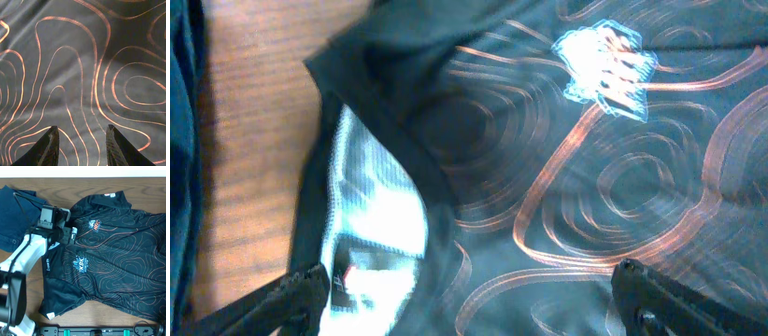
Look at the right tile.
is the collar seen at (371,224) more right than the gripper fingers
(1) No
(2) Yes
1
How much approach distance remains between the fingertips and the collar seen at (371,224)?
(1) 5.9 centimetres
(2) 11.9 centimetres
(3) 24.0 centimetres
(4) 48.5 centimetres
1
